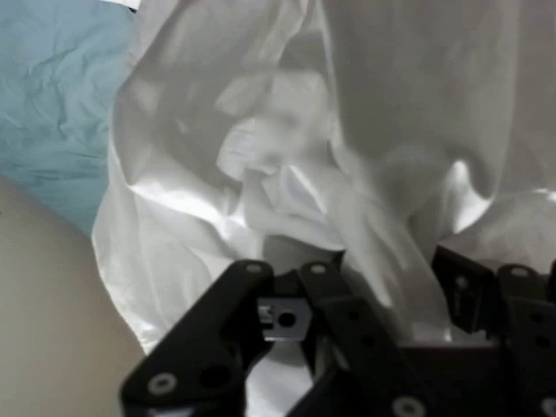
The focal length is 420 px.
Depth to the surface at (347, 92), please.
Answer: About 14 cm.
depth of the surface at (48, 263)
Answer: The camera is 188 cm from the surface at (48, 263).
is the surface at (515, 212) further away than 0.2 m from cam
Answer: No
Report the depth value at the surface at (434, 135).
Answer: It's roughly 13 cm from the lens.
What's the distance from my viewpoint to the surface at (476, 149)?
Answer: Estimated at 13 cm.
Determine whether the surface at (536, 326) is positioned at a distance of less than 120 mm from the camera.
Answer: Yes
